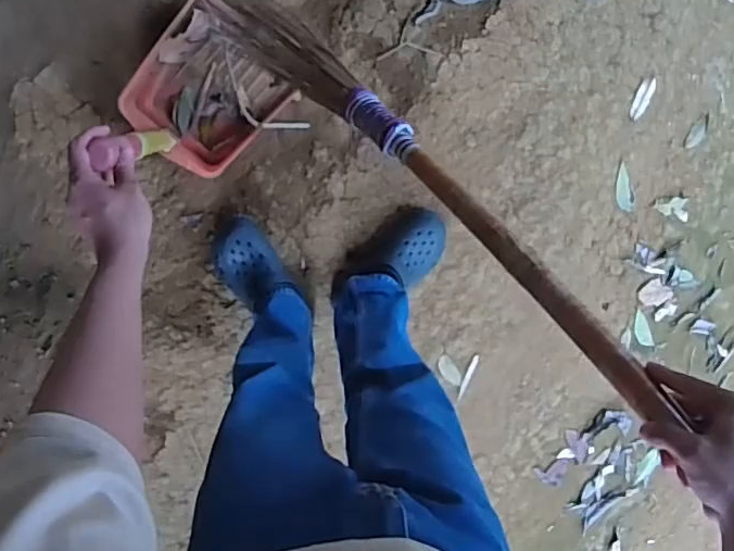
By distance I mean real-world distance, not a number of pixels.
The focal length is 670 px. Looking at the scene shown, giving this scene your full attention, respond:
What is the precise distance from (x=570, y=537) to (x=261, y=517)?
1333 mm

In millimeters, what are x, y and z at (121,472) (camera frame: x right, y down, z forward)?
(-144, 121, 371)

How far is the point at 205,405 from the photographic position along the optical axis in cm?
135.2

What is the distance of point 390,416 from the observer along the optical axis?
0.851m

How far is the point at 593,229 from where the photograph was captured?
139.5 cm

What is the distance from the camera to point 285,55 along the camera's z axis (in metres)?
0.893

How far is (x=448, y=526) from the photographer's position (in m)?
0.592

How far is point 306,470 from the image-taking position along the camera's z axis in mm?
646

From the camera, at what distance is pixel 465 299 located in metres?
1.380

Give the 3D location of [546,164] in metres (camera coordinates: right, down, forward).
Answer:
(0.373, -0.224, 1.341)

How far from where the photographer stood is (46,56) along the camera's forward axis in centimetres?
113.6

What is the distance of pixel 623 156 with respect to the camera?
1.361 m

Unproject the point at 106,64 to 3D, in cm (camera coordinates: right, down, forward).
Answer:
(-49.8, -39.3, 116.1)
